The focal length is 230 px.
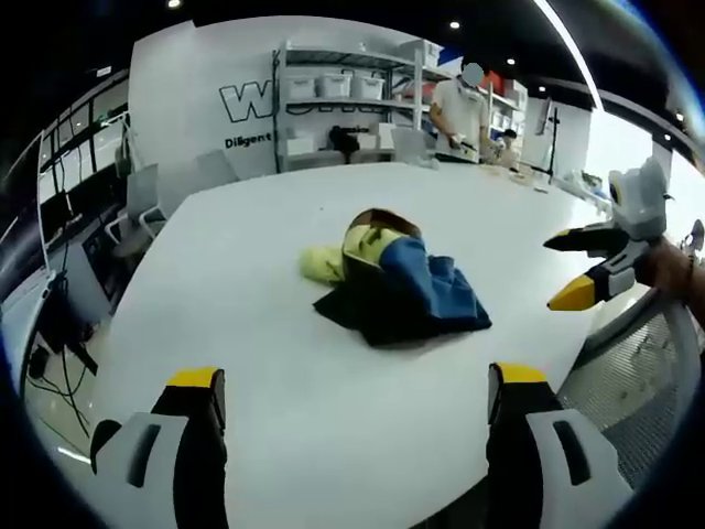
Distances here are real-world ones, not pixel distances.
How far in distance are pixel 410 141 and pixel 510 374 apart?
247.5cm

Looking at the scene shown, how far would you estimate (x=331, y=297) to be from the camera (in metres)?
0.31

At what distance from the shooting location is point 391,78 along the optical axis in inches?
94.00

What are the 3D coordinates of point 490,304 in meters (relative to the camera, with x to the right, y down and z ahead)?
(0.191, 0.058, 0.293)

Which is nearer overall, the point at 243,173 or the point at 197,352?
the point at 197,352

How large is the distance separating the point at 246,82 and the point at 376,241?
274.9 cm

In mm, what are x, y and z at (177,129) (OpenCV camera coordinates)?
(-1847, -1386, 1556)

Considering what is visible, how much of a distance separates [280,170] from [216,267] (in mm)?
2416

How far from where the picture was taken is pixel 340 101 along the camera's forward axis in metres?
1.85

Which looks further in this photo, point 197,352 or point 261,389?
point 197,352

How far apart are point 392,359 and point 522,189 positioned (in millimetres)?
1257

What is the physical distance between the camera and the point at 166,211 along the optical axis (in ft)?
6.00

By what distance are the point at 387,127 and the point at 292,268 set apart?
2470mm

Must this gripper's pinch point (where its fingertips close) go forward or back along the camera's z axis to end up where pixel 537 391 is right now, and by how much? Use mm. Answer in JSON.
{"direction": "back", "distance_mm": 63}

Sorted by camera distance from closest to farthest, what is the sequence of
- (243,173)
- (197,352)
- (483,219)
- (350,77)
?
1. (197,352)
2. (483,219)
3. (350,77)
4. (243,173)

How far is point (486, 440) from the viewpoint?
141mm

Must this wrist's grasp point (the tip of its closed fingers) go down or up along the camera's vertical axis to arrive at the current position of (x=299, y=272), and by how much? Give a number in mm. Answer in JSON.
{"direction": "up", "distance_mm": 37}

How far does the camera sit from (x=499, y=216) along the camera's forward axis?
0.59 meters

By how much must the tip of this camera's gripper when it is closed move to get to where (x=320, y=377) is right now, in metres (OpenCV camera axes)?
(-0.035, 0.062, 0.087)

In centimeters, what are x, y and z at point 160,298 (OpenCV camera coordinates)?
(-33.9, 5.8, 29.2)

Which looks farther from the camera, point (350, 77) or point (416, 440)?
point (350, 77)

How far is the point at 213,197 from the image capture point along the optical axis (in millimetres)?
770

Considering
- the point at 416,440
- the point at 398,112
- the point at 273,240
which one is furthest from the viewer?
the point at 398,112

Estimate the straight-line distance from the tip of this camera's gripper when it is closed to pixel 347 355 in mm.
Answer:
120

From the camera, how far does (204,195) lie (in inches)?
31.91

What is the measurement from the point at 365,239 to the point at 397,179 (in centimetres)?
71.5

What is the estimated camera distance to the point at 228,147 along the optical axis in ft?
6.68
